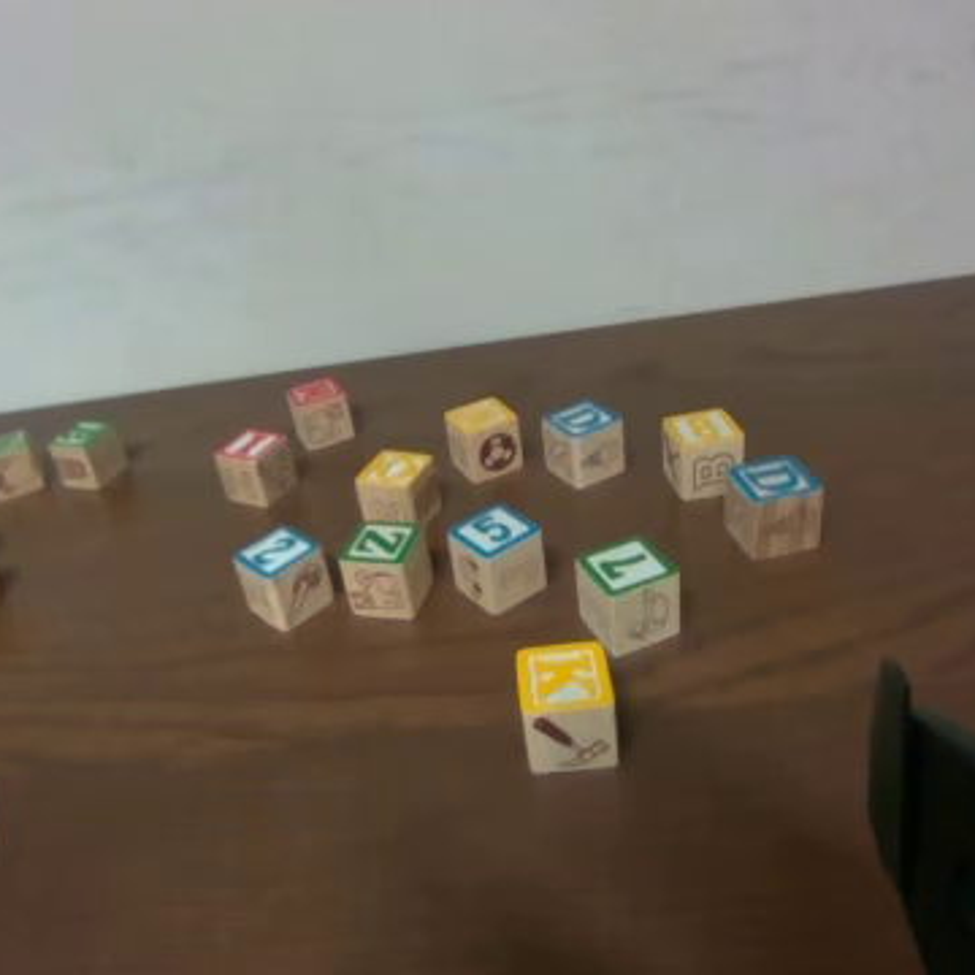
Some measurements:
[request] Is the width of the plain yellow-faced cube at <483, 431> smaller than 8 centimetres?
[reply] Yes.
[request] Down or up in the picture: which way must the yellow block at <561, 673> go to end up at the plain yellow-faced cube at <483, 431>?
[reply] Up.
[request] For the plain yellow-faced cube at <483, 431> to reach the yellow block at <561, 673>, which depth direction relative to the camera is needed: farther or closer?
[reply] Closer.
